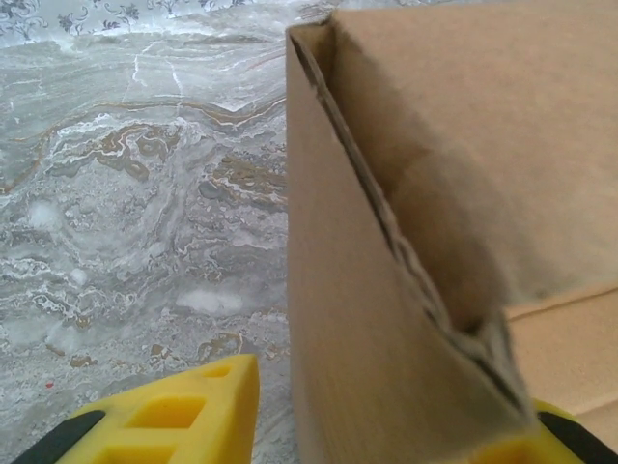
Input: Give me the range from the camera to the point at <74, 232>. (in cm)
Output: 20.9 cm.
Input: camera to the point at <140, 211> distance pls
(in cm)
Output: 22.0 cm.
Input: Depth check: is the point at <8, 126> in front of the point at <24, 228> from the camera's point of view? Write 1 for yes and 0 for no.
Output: 0
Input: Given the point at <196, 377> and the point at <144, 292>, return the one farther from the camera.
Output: The point at <144, 292>.
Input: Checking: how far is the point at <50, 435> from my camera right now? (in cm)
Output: 5.8 cm.
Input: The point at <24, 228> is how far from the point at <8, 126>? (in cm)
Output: 8.5 cm.
